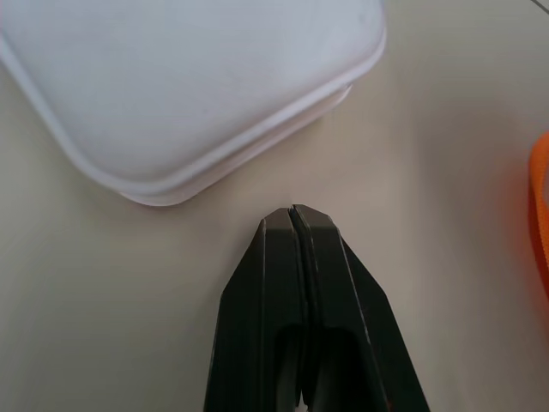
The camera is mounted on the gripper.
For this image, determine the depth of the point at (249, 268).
about 2.6 in

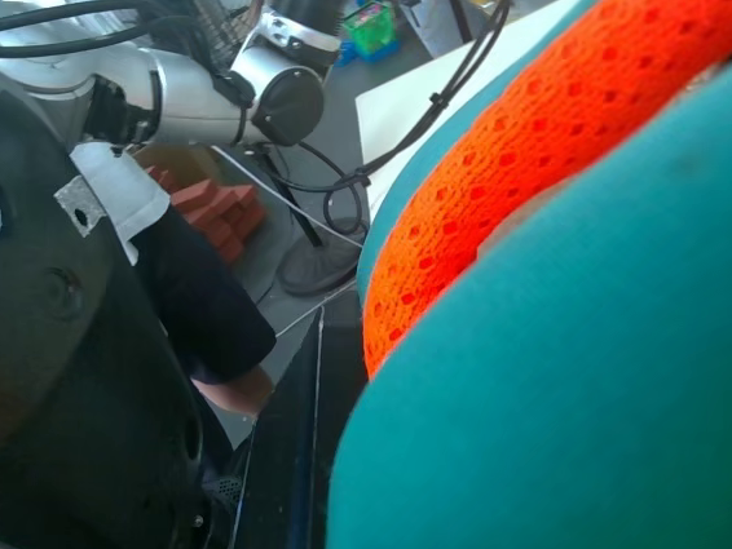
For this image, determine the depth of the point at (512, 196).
about 2.5 in

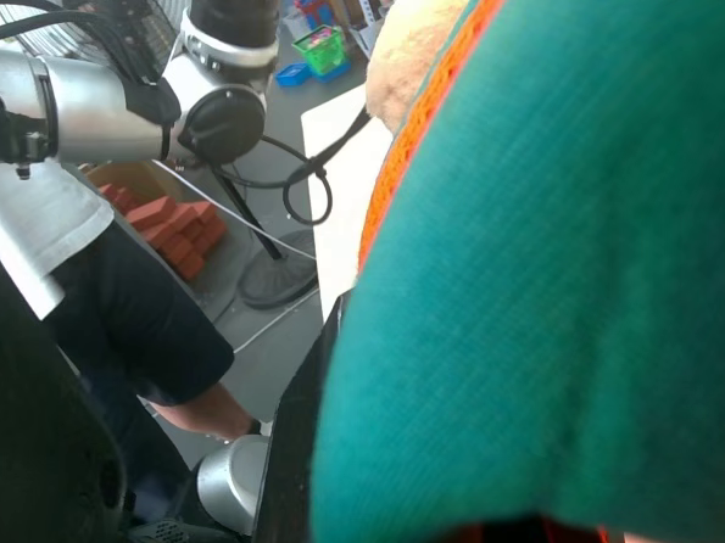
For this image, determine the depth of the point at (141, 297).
about 30.6 in

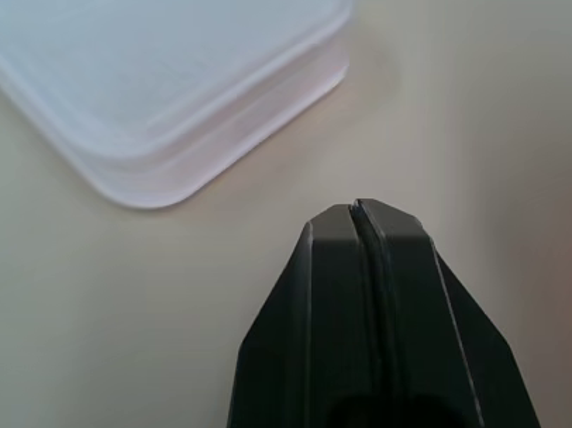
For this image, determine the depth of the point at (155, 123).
about 4.4 in

